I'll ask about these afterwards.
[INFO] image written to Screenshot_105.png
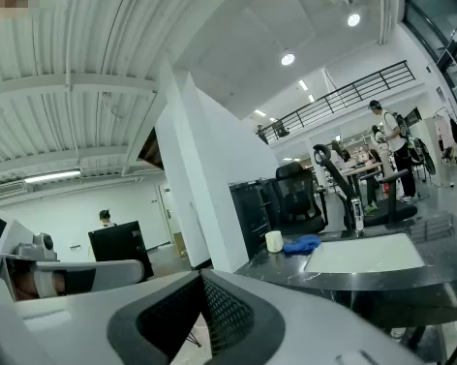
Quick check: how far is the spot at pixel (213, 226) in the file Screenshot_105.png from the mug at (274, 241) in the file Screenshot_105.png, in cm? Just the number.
52

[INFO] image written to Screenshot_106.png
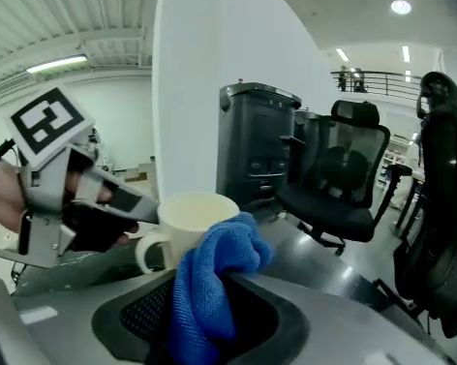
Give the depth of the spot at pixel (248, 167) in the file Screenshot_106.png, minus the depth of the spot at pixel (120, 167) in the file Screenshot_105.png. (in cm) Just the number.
-217

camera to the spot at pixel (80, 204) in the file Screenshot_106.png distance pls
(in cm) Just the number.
8

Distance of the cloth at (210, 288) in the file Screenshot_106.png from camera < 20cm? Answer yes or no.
Yes.

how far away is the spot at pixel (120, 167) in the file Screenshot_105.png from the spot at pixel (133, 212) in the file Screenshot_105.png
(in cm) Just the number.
131

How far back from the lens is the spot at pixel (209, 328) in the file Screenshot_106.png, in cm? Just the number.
6

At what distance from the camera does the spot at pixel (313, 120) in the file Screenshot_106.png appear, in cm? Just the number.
129

